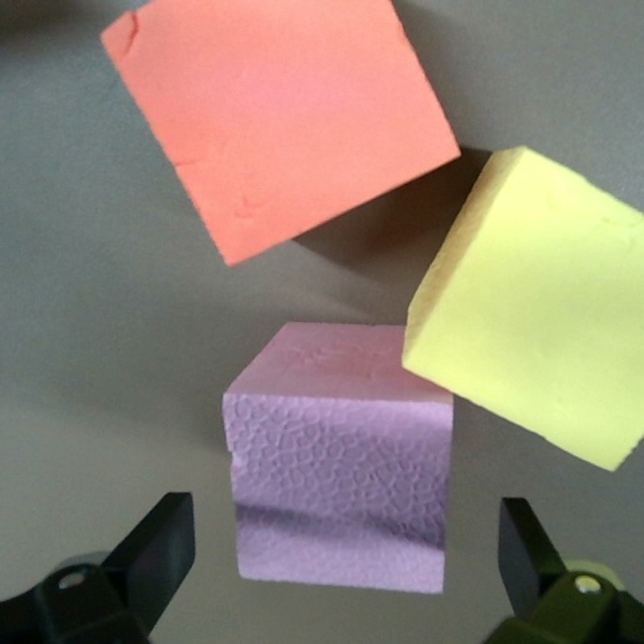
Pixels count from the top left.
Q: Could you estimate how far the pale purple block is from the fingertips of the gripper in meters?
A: 0.041
